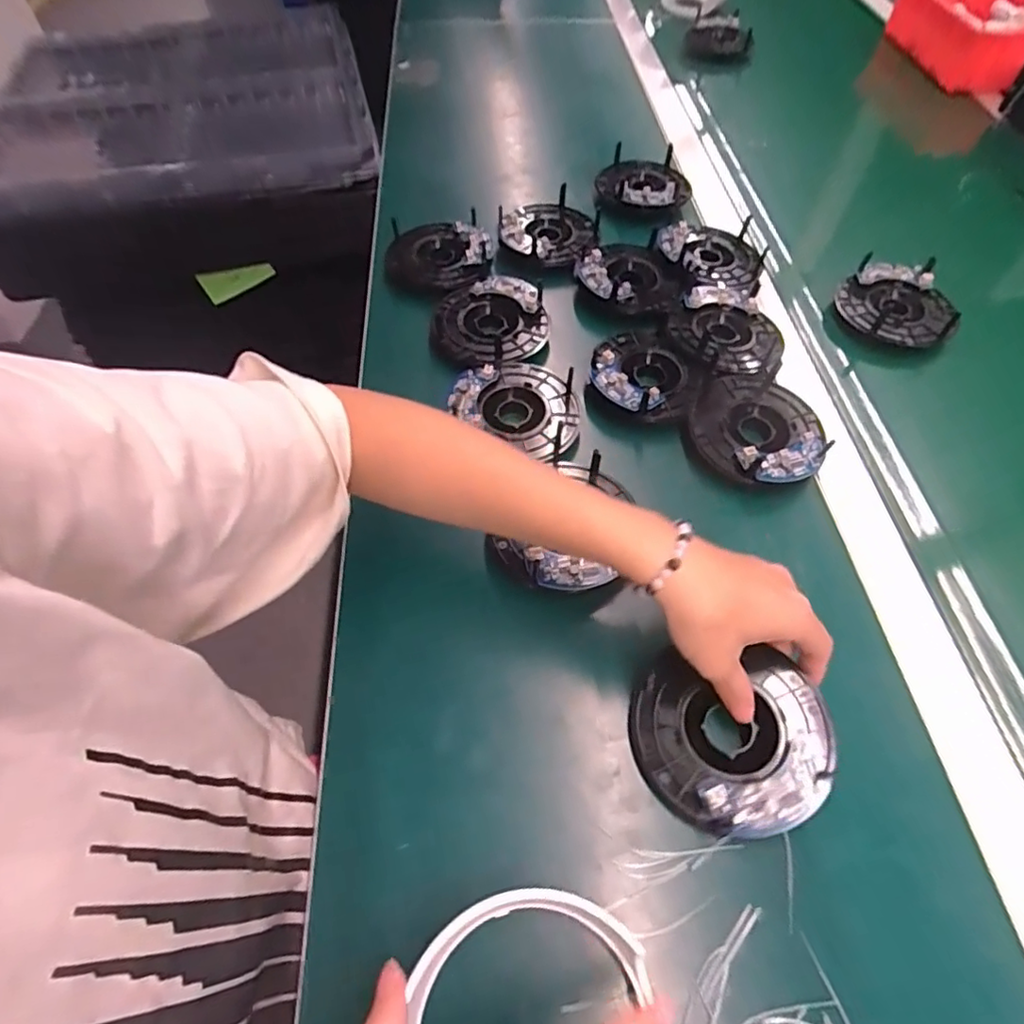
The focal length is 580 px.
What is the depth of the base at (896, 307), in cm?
52.5
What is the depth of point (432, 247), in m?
0.535
